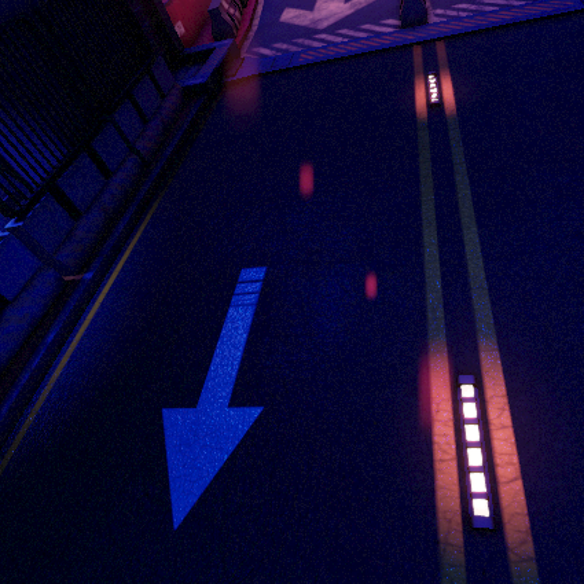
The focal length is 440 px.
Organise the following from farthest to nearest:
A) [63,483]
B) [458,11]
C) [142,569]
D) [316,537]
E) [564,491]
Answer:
[458,11], [63,483], [142,569], [316,537], [564,491]

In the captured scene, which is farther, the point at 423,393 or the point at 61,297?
the point at 61,297

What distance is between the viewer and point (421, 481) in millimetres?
3676

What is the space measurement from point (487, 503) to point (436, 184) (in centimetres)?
394

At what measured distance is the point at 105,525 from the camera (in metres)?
4.41

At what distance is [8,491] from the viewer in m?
4.99

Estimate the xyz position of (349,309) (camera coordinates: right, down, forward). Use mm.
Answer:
(670, 180, 4963)

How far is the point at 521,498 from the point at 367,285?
254 centimetres

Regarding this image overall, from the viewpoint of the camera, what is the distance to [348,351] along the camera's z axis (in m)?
4.65

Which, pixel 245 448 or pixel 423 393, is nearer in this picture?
pixel 423 393

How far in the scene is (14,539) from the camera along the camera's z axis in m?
4.64

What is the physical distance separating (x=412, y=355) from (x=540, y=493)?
1532mm

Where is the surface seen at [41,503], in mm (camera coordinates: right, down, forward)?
(-2332, 1964, 4778)

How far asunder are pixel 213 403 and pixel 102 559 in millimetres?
1481

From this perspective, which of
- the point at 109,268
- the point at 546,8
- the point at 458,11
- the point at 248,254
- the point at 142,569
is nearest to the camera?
the point at 142,569

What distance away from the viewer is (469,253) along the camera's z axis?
16.0 ft

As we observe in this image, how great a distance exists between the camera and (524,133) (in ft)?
19.2

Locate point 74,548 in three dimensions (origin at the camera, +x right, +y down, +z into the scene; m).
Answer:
(-1.84, 2.19, 4.38)

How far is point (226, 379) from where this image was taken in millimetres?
4941

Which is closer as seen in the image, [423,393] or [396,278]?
[423,393]

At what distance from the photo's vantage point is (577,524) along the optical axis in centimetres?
314

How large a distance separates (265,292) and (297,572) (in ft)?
9.49

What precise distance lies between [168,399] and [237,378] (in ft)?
2.53
